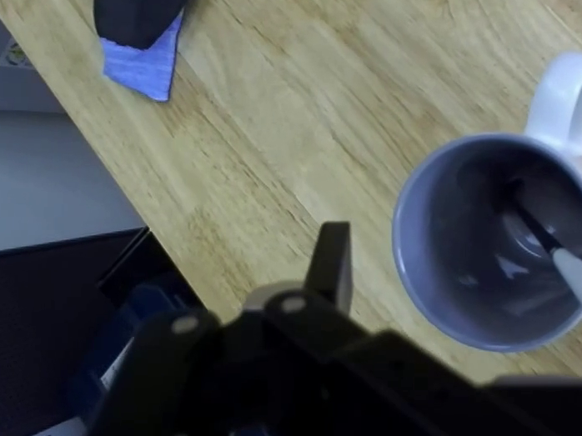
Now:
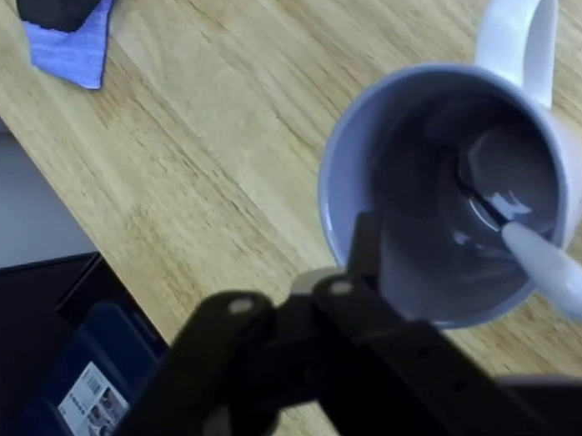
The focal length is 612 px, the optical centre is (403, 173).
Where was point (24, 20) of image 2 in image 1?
[101, 36]
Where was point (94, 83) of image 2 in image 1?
[163, 96]
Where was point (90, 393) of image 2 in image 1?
hidden
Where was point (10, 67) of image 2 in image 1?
[82, 75]
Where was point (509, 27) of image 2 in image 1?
[559, 98]
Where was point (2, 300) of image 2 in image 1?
[44, 275]
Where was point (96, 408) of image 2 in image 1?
hidden
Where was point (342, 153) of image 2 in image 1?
[413, 199]
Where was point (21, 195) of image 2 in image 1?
[59, 174]
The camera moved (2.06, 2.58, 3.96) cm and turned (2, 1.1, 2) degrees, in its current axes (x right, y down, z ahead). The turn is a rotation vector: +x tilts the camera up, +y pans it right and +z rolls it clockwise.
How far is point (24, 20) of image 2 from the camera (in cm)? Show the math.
In image 1: (101, 36)
Lens distortion: small
Corrected for the turn = (101, 36) rotated by (-2, -1.1, -2) degrees = (84, 68)
Parallax in x = 84 − 24 = 60 px
Pixels from centre = 84 − 403 = -319 px
Depth = (focal length × move right − pixels from centre × move ahead) ÷ parallax = (612 × 2.06 − (-319) × 3.96) ÷ 60 = (1260.72 − (-1263.24)) ÷ 60 = 2523.96 ÷ 60 = 42.1 cm
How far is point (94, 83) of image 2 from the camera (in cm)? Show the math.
In image 1: (163, 96)
Lens distortion: small
Corrected for the turn = (163, 96) rotated by (-2, -1.1, -2) degrees = (148, 126)
Parallax in x = 148 − 94 = 54 px
Pixels from centre = 148 − 403 = -255 px
Depth = (focal length × move right − pixels from centre × move ahead) ÷ parallax = (612 × 2.06 − (-255) × 3.96) ÷ 54 = (1260.72 − (-1009.8)) ÷ 54 = 2270.52 ÷ 54 = 42.0 cm
